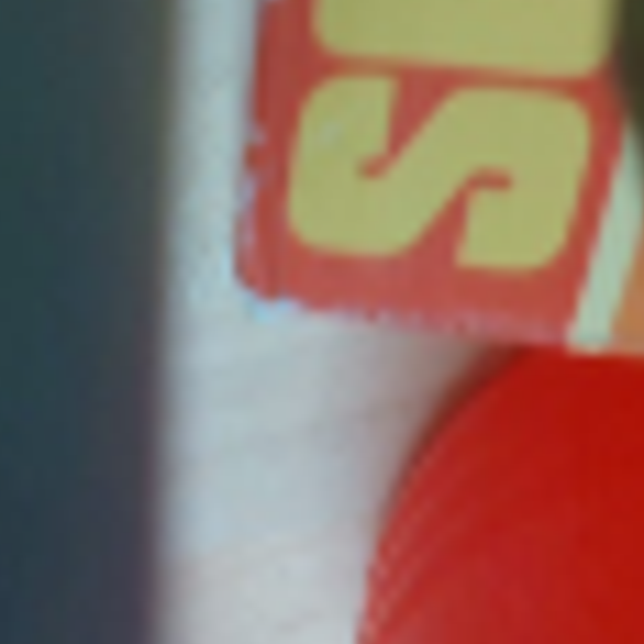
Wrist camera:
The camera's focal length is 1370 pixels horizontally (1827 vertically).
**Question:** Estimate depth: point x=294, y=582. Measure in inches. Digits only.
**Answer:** 7.4

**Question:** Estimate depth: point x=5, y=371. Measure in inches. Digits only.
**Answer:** 6.4

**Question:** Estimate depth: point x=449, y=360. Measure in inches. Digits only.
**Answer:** 6.4

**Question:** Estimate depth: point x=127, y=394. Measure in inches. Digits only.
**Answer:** 6.5

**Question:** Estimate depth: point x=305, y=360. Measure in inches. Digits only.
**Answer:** 6.4

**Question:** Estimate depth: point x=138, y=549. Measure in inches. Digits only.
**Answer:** 7.2

